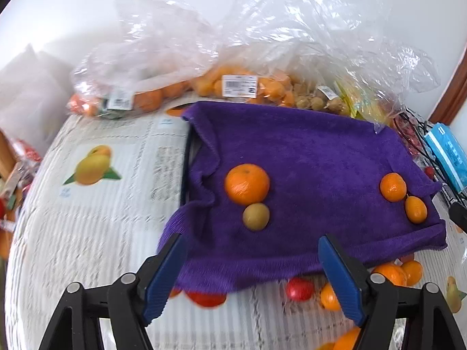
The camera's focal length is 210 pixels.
If the arm picks up objects in order from the right of the image to the left, which does it grab first, the small greenish-brown fruit located at (255, 216) or the oval kumquat? Format: JSON
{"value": "the oval kumquat"}
A person faces the camera. To push the small greenish-brown fruit located at (255, 216) toward the oval kumquat, which way should they slide it, their left or right? Format: JSON
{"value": "left"}
Suppose the image is mirrored top-to-bottom; is the small greenish-brown fruit located at (255, 216) then positioned lower in it than the small red fruit located at (300, 288)? Format: JSON
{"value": "yes"}
